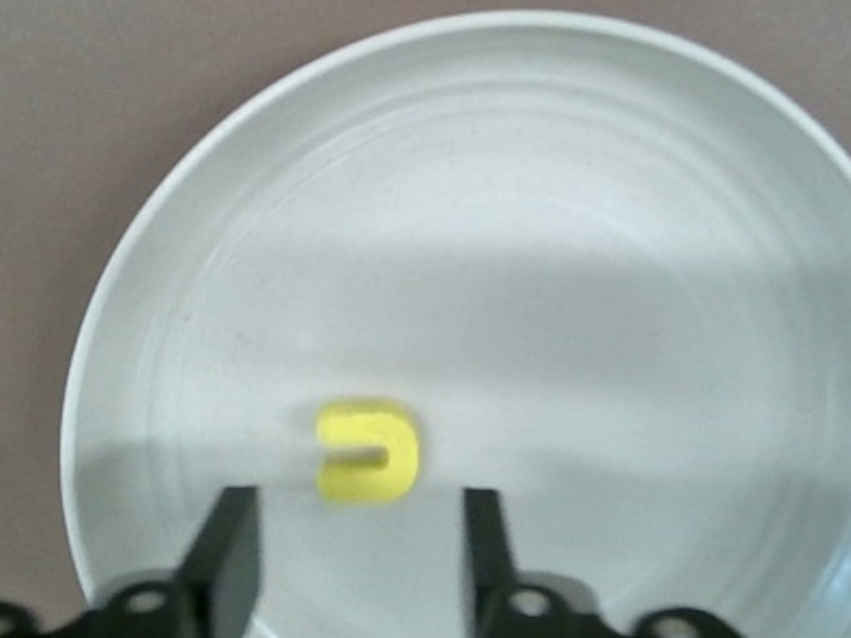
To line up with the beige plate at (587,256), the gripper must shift right.
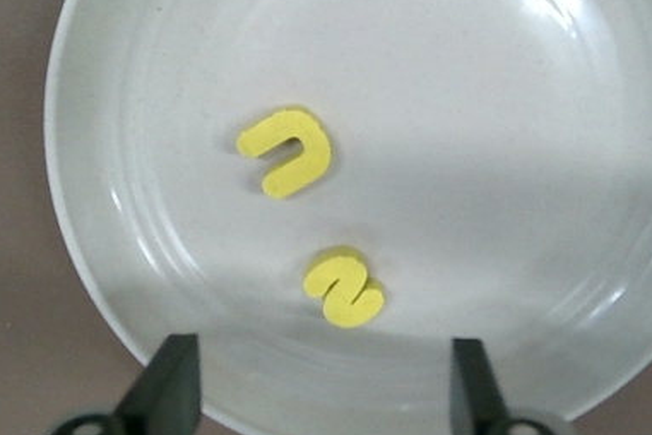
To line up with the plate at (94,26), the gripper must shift left.
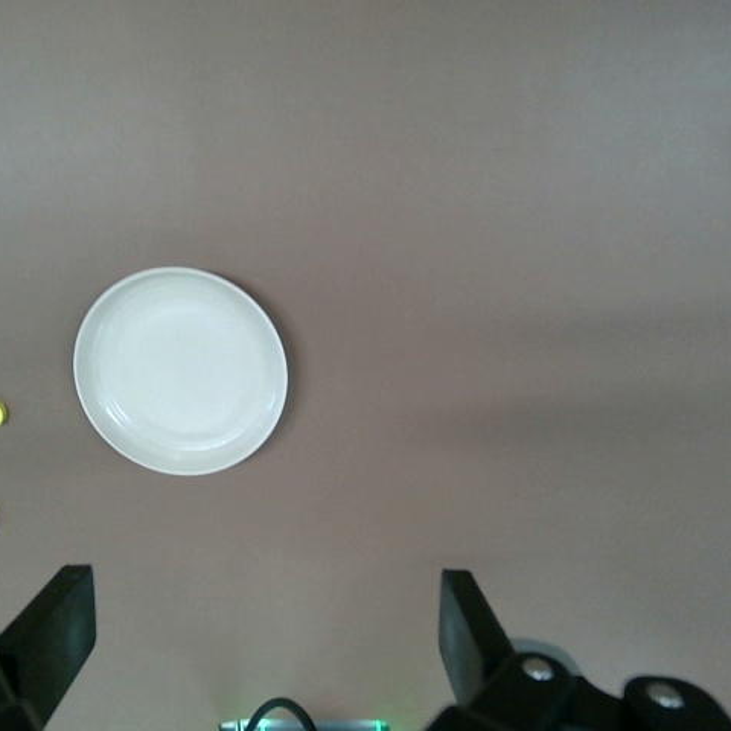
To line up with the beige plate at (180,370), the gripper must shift left.
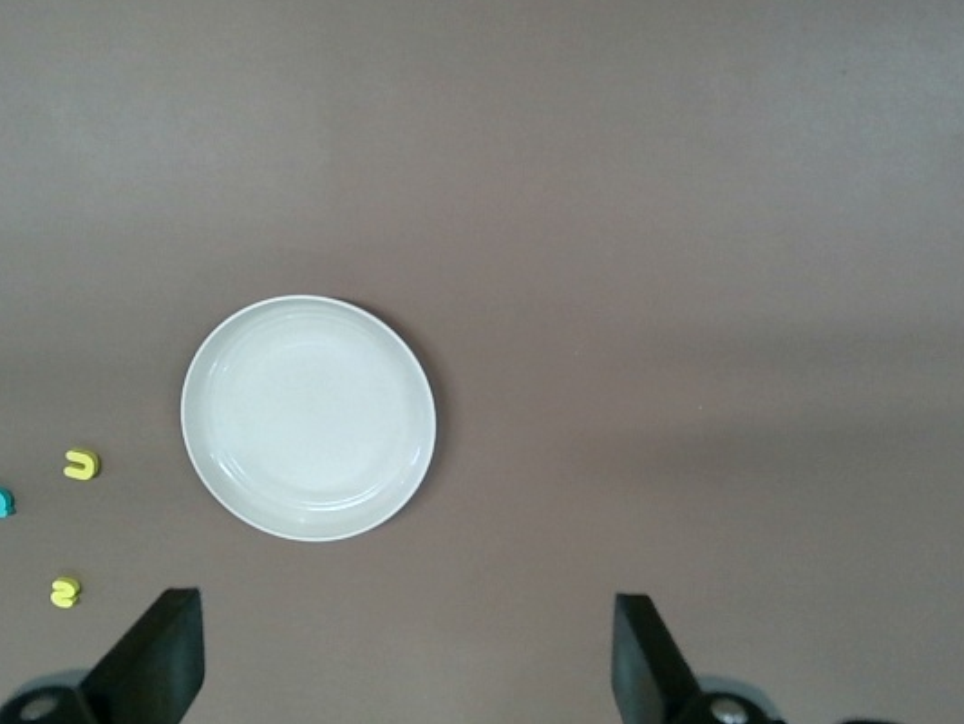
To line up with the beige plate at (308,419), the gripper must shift left.
